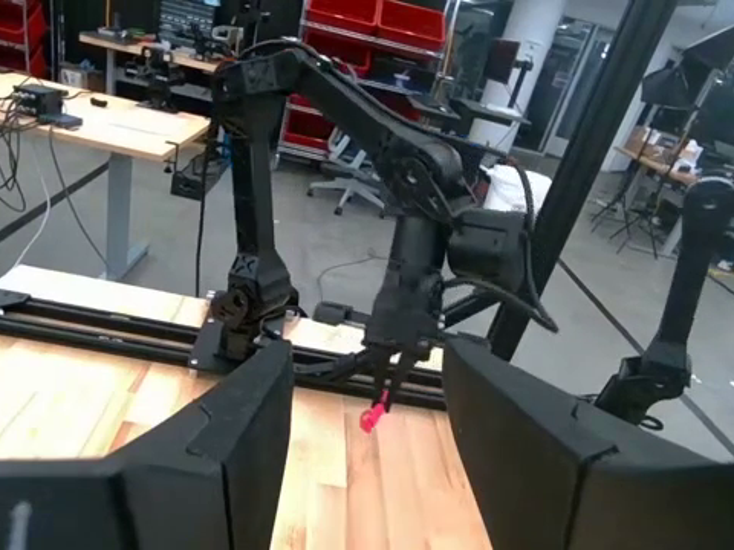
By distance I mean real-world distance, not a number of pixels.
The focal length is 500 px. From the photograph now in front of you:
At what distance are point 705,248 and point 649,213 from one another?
5410mm

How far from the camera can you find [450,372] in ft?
0.341

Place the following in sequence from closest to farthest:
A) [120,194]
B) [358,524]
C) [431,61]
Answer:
1. [358,524]
2. [120,194]
3. [431,61]

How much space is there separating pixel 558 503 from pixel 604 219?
6.165 meters

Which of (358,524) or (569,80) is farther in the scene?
(569,80)

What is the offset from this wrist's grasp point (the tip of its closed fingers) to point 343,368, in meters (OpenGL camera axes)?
(-0.037, -0.118, -0.614)

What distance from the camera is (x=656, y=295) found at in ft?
13.585

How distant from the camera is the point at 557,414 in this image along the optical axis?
0.073m

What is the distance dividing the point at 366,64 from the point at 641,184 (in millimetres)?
3326

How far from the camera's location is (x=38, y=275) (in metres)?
0.771

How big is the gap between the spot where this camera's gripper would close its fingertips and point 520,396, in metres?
0.039

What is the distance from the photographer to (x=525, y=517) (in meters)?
0.075

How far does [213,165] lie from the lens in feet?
7.723

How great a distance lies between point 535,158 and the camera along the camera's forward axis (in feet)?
16.731

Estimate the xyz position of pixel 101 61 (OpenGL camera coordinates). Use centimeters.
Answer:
(-218.1, 175.2, -388.2)

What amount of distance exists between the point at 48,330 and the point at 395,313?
1.645 ft

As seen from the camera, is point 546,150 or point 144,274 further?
point 546,150

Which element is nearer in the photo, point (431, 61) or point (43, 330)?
point (43, 330)

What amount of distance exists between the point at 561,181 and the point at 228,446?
614mm

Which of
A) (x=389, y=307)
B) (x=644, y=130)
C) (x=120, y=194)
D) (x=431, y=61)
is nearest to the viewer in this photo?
(x=389, y=307)

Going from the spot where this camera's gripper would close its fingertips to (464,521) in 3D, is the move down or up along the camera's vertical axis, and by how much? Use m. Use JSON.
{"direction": "down", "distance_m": 0.272}

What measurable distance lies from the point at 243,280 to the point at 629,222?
18.726 ft

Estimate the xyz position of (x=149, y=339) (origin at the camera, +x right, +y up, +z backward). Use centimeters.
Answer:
(-32.0, -9.6, -70.0)

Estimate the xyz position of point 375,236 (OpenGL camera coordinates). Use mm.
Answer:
(52, 289, -3714)

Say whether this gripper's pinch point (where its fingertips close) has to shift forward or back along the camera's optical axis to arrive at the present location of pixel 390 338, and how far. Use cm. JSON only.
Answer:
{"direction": "forward", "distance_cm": 39.2}

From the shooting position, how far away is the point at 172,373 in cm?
66.8

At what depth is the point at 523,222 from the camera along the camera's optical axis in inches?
18.64
